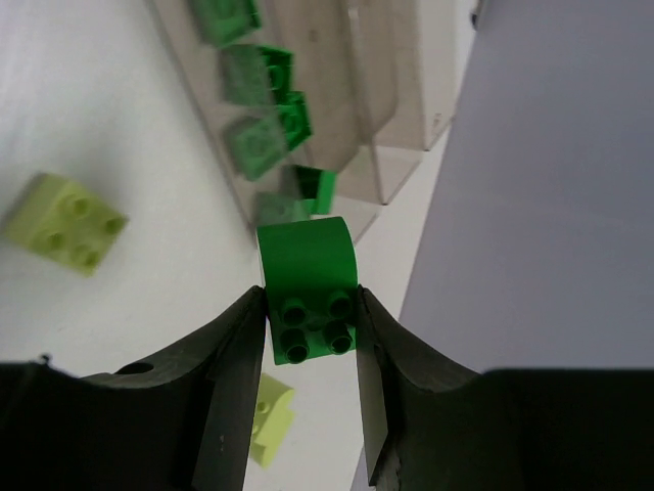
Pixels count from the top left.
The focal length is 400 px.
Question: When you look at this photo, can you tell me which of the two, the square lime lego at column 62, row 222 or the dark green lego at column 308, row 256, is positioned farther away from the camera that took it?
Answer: the square lime lego

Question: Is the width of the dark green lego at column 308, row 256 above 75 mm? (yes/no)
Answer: no

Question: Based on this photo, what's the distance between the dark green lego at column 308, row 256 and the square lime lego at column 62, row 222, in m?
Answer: 0.103 m

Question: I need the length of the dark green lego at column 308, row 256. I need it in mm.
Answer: 49 mm

